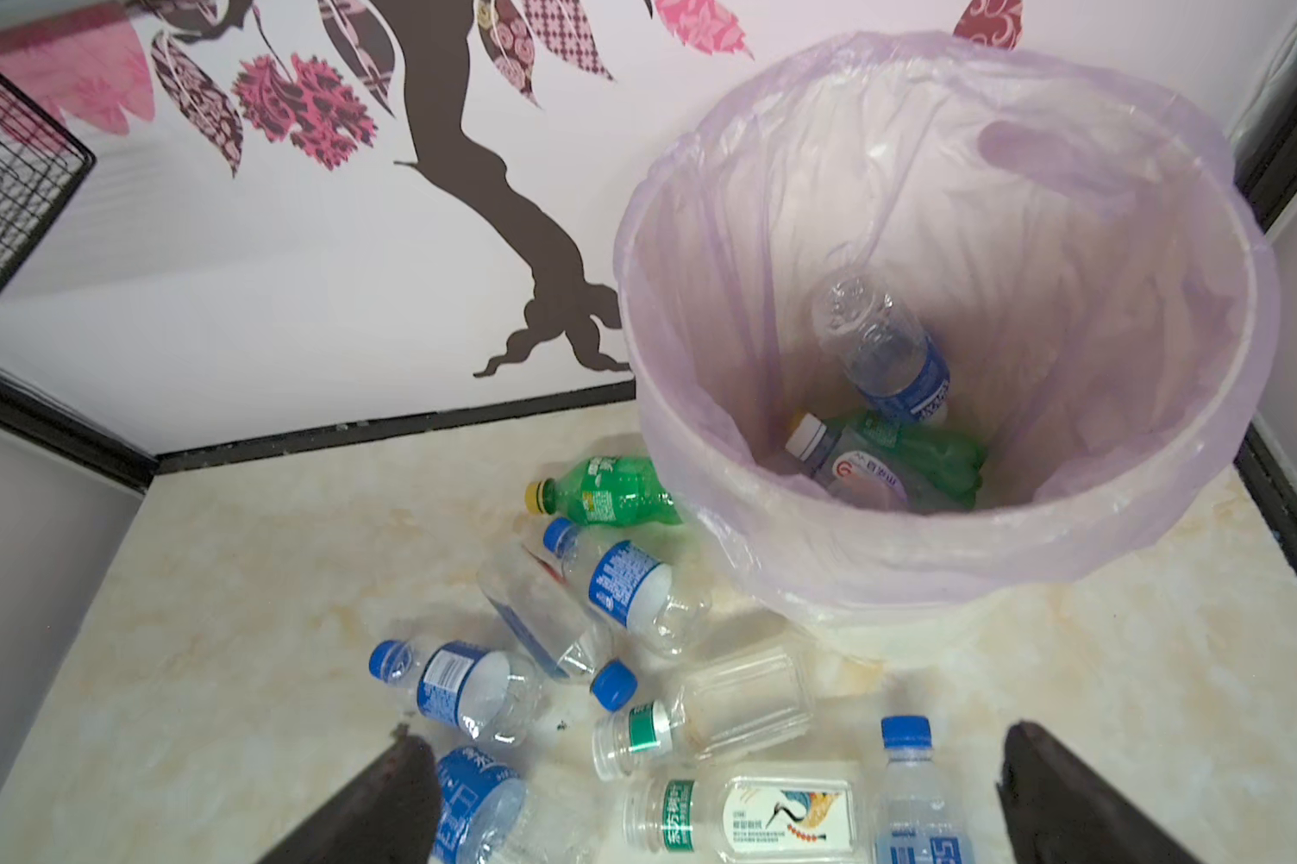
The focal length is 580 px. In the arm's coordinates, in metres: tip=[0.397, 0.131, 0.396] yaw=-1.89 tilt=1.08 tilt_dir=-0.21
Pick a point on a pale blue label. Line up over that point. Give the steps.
Pale blue label: at (623, 566)
Where the gripper would land: (814, 828)
Gap right in the image ≈ -0.135 m
Gap up in the image ≈ 0.165 m
Image right, in the arm's axes = (cos(yaw), sin(yaw)) = (cos(-1.89), sin(-1.89)) = (-0.314, -0.949)
Image up, in the arm's axes = (-sin(yaw), cos(yaw)) = (0.949, -0.314)
Move = gap right · image right + gap up · image up = -0.135 · (-0.314, -0.949) + 0.165 · (0.949, -0.314) = (0.199, 0.076) m
Goal = tip + move = (0.397, 0.131) + (0.199, 0.076) = (0.596, 0.207) m
Distance to move = √(0.199² + 0.076²) = 0.213 m
Already lined up (within 0.02 m)? 0.213 ≥ 0.02, so no
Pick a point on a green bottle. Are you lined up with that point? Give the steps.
Green bottle: at (606, 491)
Where the gripper would land: (814, 828)
Gap right in the image ≈ -0.155 m
Gap up in the image ≈ 0.230 m
Image right, in the arm's axes = (cos(yaw), sin(yaw)) = (cos(-1.89), sin(-1.89)) = (-0.314, -0.949)
Image up, in the arm's axes = (-sin(yaw), cos(yaw)) = (0.949, -0.314)
Move = gap right · image right + gap up · image up = -0.155 · (-0.314, -0.949) + 0.230 · (0.949, -0.314) = (0.267, 0.075) m
Goal = tip + move = (0.397, 0.131) + (0.267, 0.075) = (0.664, 0.206) m
Distance to move = √(0.267² + 0.075²) = 0.277 m
Lined up (within 0.02 m)? 0.277 ≥ 0.02, so no
